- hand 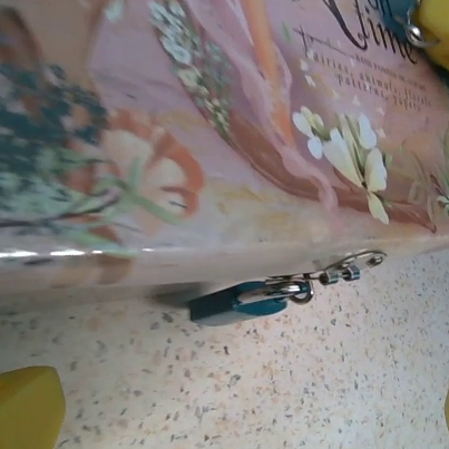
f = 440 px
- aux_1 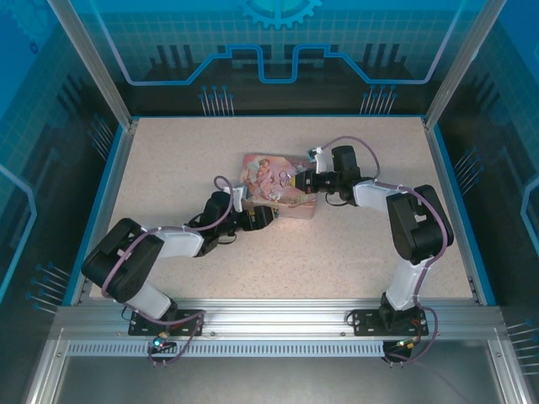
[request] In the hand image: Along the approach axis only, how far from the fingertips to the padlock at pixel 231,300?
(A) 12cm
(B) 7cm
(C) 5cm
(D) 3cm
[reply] C
